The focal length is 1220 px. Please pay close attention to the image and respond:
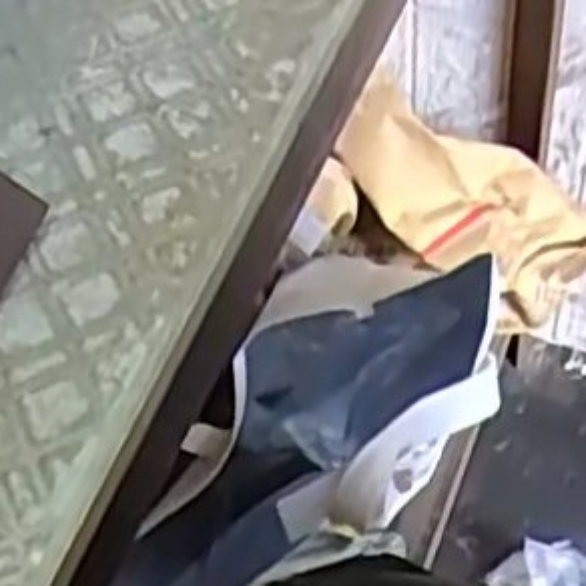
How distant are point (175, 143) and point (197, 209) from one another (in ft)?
0.09

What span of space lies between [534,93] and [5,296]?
745 millimetres

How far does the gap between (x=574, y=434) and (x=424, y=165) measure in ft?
1.14

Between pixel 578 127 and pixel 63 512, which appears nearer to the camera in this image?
pixel 63 512

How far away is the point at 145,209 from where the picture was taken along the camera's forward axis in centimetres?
34.9

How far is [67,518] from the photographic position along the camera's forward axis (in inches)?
11.27

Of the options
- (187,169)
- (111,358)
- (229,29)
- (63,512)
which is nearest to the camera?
(63,512)

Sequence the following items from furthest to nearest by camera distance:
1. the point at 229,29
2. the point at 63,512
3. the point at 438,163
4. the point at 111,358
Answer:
the point at 438,163, the point at 229,29, the point at 111,358, the point at 63,512

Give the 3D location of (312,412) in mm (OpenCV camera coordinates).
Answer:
(16, 104, 1058)

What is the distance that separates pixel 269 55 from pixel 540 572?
75.0cm

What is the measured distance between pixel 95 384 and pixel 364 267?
0.63 meters

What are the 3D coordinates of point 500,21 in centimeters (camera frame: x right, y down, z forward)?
(16.2, -21.2, 95.9)

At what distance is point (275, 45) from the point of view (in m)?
0.39

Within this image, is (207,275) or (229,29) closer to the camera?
(207,275)

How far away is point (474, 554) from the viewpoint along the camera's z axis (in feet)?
3.60

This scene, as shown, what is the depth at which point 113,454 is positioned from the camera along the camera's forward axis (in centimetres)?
30.1

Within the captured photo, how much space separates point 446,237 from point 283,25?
58.7cm

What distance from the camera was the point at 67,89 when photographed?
0.38m

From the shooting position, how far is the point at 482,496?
1.12 meters

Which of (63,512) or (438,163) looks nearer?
(63,512)

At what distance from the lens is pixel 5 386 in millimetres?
314

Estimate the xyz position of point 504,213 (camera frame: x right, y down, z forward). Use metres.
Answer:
(0.165, -0.062, 0.957)

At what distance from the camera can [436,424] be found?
0.66 meters
